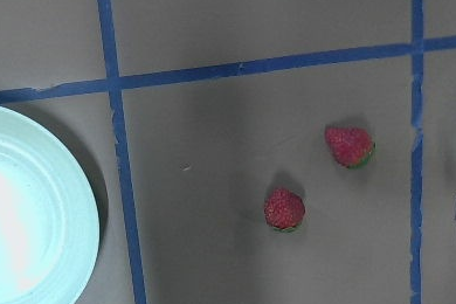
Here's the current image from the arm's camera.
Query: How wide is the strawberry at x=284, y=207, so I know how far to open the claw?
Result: 0.031 m
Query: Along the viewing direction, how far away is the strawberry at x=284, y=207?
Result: 0.425 m
